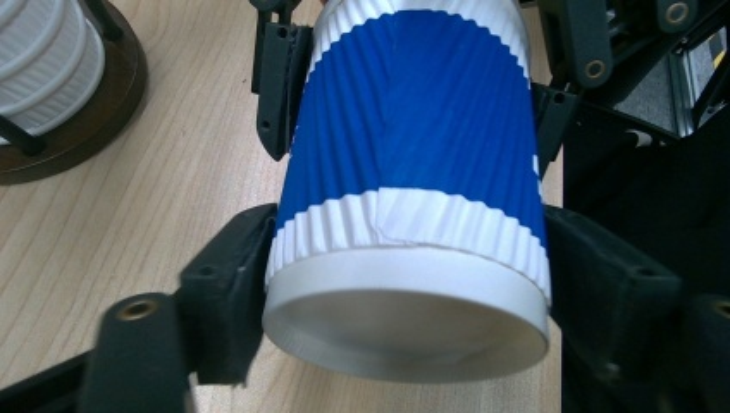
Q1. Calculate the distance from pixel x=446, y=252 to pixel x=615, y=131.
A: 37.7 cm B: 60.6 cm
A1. A: 37.7 cm

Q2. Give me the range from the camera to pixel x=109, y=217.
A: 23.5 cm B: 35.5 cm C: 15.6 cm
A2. C: 15.6 cm

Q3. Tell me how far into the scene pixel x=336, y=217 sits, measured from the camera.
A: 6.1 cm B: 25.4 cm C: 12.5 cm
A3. A: 6.1 cm

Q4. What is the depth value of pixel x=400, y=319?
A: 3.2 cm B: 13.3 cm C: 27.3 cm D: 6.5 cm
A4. D: 6.5 cm

